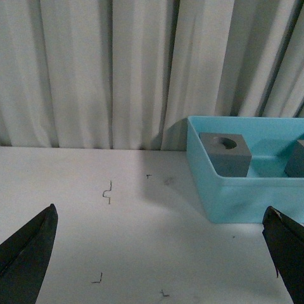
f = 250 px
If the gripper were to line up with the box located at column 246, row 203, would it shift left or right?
Right
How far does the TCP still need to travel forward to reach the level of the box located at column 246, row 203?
About 230mm
